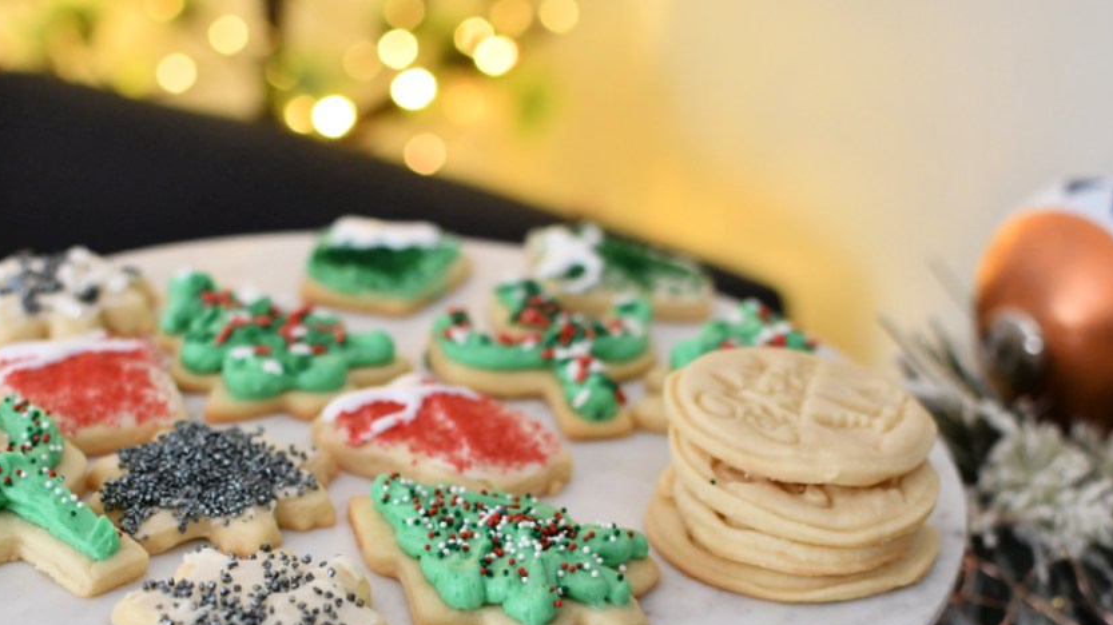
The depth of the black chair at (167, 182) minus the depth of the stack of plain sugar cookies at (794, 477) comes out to 37.1 cm.
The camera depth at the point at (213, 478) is 54.4 cm.
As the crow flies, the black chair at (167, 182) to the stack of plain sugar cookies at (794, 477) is 45.2 cm.
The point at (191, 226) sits 88.3 cm from the camera.
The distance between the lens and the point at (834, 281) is 89.4 cm.
